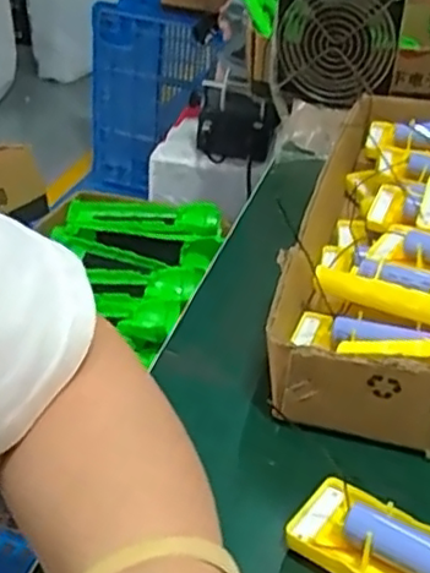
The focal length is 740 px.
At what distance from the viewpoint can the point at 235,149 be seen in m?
1.092

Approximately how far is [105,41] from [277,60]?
1.394 meters

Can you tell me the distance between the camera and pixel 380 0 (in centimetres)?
66.1

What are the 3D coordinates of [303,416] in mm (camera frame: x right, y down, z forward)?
(49, 72, 409)

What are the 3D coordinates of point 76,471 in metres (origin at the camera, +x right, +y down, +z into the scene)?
(-0.048, 0.065, 0.265)

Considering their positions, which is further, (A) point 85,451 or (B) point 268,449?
(B) point 268,449

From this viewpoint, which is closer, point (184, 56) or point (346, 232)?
point (346, 232)

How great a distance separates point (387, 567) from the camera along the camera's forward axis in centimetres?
32.3

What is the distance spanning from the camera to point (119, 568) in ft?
0.796

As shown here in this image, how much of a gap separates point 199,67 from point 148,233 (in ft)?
3.888

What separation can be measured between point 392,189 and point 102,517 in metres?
0.372

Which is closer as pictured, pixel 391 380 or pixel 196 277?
pixel 391 380

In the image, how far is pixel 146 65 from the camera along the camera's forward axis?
1970 millimetres

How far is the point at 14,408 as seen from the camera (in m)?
0.276

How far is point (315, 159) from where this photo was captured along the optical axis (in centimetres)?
73.2

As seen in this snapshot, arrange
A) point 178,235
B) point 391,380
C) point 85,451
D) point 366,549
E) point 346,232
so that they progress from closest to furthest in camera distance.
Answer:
point 85,451 → point 366,549 → point 391,380 → point 346,232 → point 178,235

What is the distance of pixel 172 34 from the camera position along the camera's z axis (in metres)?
1.892

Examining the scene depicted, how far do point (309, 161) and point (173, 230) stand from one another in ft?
0.553

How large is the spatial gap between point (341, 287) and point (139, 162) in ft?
5.782

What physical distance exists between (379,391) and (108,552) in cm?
17.8

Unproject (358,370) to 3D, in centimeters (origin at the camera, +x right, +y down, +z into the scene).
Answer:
(7.2, 4.2, 37.1)

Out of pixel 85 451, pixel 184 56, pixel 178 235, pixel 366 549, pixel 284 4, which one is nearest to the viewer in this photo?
pixel 85 451

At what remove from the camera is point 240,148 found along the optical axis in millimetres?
1089
